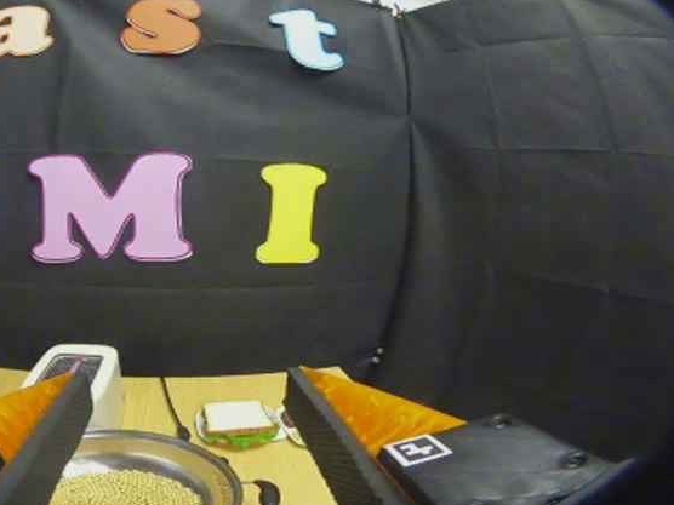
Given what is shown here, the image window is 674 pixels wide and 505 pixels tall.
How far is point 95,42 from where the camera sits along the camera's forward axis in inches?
21.64

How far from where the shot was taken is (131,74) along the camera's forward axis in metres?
0.61

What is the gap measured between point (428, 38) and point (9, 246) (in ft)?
4.14

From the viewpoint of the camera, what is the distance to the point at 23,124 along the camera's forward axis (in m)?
0.52

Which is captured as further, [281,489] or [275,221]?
[275,221]

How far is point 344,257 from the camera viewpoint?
3.024 ft

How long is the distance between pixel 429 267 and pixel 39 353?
101.0 centimetres

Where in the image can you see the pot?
(133, 500)

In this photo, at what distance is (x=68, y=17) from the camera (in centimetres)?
49.7

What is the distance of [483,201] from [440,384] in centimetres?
54.1

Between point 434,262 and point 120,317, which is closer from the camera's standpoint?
point 120,317

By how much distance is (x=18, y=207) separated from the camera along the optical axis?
544 millimetres

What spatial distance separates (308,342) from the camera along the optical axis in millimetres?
925

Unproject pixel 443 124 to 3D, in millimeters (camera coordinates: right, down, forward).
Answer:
(324, -369, 891)

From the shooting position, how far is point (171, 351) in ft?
2.48

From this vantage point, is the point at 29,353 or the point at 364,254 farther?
the point at 364,254

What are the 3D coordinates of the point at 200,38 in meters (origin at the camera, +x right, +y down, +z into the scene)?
(-0.253, -0.568, 0.667)

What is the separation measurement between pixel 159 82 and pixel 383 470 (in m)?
0.83
